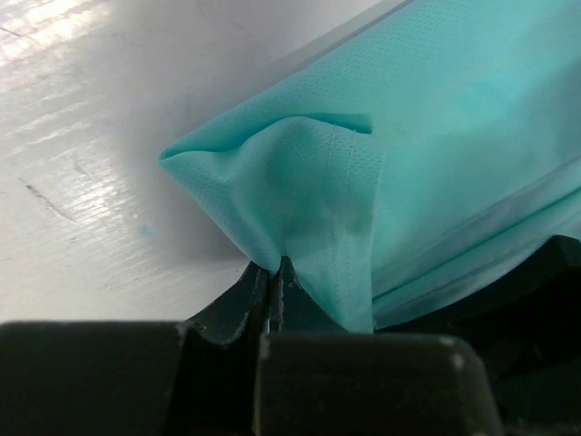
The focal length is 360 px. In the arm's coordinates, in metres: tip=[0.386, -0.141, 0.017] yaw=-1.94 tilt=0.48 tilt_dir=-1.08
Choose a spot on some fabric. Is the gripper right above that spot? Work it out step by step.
Fabric: at (408, 165)
Going straight down, the gripper lands at: (273, 258)
Gap right in the image: about 0.058 m
Gap up in the image: about 0.036 m
Image right, in the arm's axes = (cos(yaw), sin(yaw)) = (cos(-1.94), sin(-1.94)) = (-0.361, -0.933)
Image up, in the arm's axes = (-sin(yaw), cos(yaw)) = (0.933, -0.361)
Move = gap right * image right + gap up * image up = 0.058 * (-0.361, -0.933) + 0.036 * (0.933, -0.361) = (0.013, -0.067) m
Goal = tip + move = (0.386, -0.141) + (0.013, -0.067) = (0.399, -0.208) m
Distance to move = sqrt(0.013^2 + (-0.067)^2) = 0.068 m
Lined up (within 0.02 m)? 0.068 >= 0.02, so no
